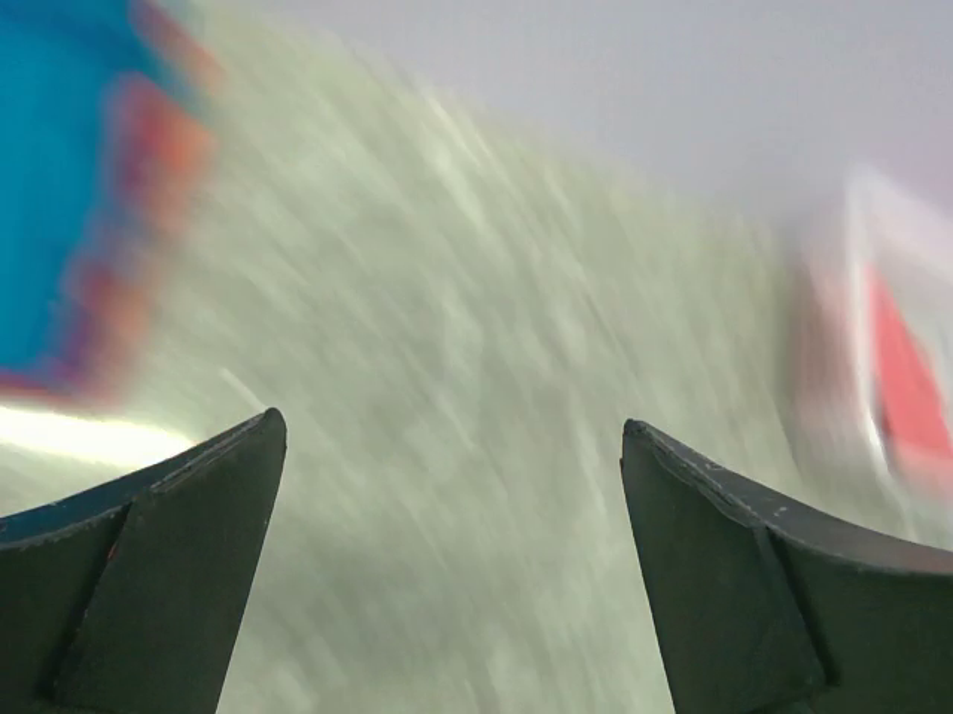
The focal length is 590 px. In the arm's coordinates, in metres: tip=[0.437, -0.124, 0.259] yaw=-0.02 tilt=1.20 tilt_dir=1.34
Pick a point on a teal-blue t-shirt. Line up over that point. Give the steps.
Teal-blue t-shirt: at (60, 179)
Where the gripper would land: (281, 481)
Gap right in the picture ≈ -0.142 m
Gap up in the picture ≈ 0.167 m
Picture right, in the arm's axes = (cos(yaw), sin(yaw)) = (cos(-0.02), sin(-0.02)) = (1.000, -0.020)
Picture up, in the arm's axes = (-sin(yaw), cos(yaw)) = (0.020, 1.000)
Move = gap right * picture right + gap up * picture up = -0.142 * (1.000, -0.020) + 0.167 * (0.020, 1.000) = (-0.139, 0.170) m
Target = tip + move = (0.437, -0.124) + (-0.139, 0.170) = (0.298, 0.046) m
Length of the move = sqrt((-0.139)^2 + 0.170^2) = 0.220 m
Lined up to begin with (within 0.02 m)? 0.220 >= 0.02, so no
